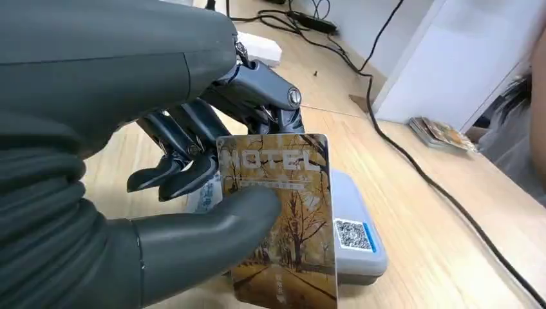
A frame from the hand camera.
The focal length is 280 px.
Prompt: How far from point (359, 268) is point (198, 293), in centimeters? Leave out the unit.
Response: 8.6

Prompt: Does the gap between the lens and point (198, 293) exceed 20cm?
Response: No.

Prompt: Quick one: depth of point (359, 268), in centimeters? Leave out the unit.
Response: 15.0

